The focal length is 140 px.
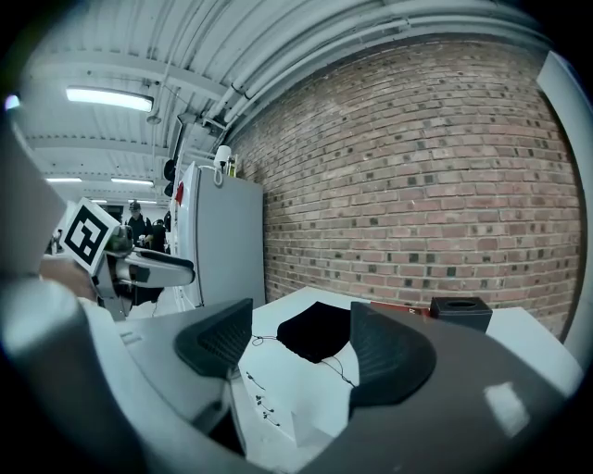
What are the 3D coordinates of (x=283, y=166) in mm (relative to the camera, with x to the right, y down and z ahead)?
(-116, -527, 1011)

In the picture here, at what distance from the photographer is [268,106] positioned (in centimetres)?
116.9

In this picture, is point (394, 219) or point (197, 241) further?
point (197, 241)

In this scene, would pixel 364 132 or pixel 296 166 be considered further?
pixel 296 166

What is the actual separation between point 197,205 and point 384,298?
1.115 m

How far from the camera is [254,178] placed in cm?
126.7

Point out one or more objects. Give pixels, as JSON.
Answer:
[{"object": "thin drawstrings", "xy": [345, 378]}]

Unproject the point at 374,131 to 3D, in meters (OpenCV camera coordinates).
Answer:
(0.405, -0.550, 0.595)

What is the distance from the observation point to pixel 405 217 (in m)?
0.543

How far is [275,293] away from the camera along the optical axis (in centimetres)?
109.7

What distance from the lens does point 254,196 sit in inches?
39.44

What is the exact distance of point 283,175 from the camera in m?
1.021

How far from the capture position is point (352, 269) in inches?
27.87

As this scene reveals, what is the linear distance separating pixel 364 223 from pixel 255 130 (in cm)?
150.1

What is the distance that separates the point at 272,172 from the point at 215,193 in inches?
20.26

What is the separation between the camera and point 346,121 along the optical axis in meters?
0.687

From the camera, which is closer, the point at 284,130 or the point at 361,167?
the point at 361,167

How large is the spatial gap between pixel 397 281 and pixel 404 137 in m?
0.705
